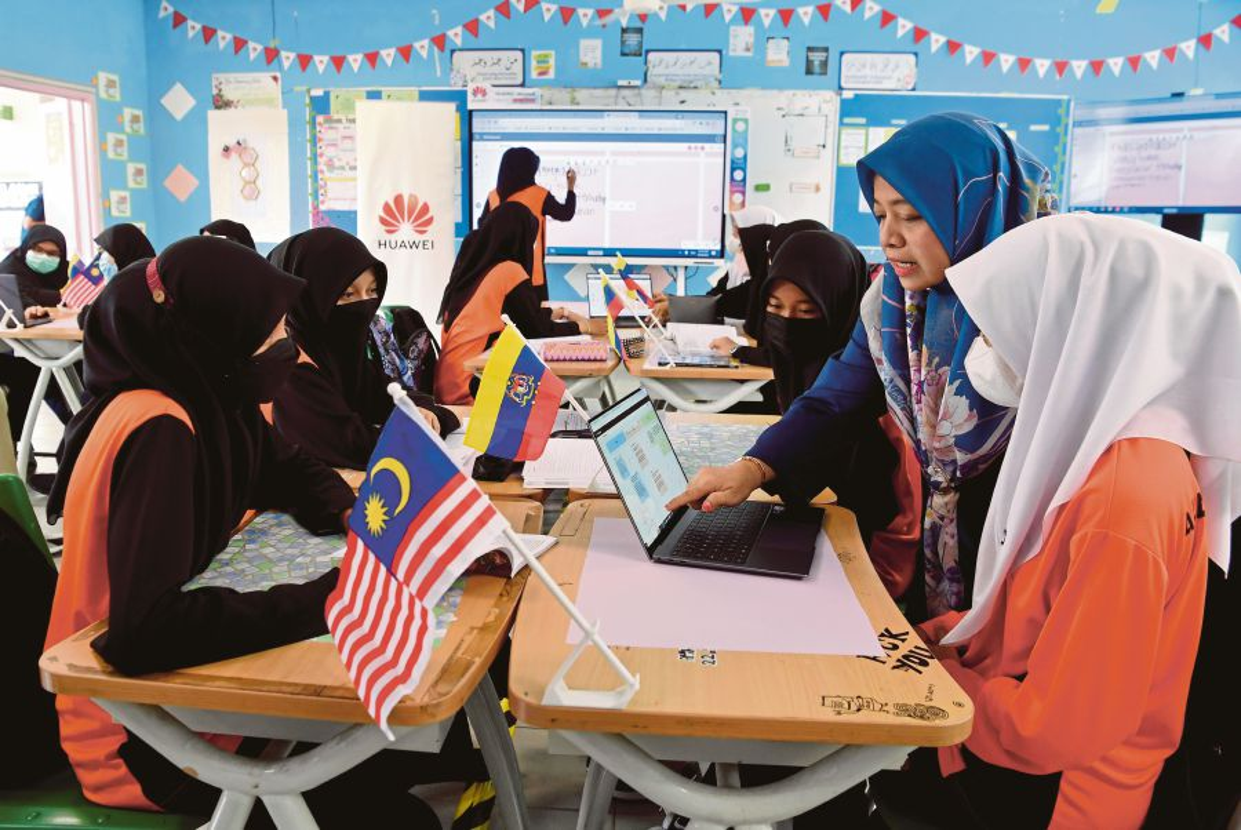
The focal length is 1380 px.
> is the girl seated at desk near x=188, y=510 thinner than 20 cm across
No.
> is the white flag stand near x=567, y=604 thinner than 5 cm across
No.
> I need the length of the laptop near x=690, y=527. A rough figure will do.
In real life, the laptop near x=690, y=527 is about 37 cm long.
